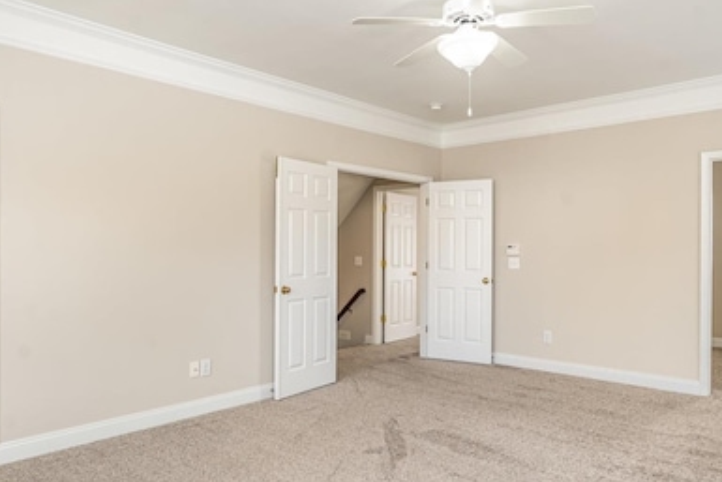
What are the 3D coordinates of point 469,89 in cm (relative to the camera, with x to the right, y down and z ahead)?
(100, -137, 500)

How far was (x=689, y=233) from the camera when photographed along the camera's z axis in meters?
4.85

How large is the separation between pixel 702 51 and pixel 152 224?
4.29 metres

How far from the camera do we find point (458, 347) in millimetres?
6341

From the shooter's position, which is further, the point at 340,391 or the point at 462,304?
the point at 462,304

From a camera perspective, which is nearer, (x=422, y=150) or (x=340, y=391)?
(x=340, y=391)

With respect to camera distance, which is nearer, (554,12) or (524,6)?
(554,12)

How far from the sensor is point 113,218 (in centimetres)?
399

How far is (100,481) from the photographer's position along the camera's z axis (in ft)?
10.5

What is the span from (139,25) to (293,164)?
5.30ft

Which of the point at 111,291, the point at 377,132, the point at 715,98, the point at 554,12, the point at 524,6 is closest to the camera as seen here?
the point at 554,12

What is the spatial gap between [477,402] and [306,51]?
3173 mm

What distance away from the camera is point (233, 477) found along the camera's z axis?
10.6 ft

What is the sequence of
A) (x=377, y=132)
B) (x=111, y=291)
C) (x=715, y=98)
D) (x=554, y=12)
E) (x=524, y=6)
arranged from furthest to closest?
(x=377, y=132), (x=715, y=98), (x=111, y=291), (x=524, y=6), (x=554, y=12)

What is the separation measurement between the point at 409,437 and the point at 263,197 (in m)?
2.36

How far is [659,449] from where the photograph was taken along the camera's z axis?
11.5 ft

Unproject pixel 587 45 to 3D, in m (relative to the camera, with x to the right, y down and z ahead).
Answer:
(1.65, -1.41, 3.93)

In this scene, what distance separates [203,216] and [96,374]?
1.38 meters

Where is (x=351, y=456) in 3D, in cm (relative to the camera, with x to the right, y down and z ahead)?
(-5, 138, 350)

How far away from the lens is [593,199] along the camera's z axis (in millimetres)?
5481

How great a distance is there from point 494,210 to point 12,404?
15.7 ft

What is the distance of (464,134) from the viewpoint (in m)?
6.53

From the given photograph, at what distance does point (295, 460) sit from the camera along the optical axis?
3450mm
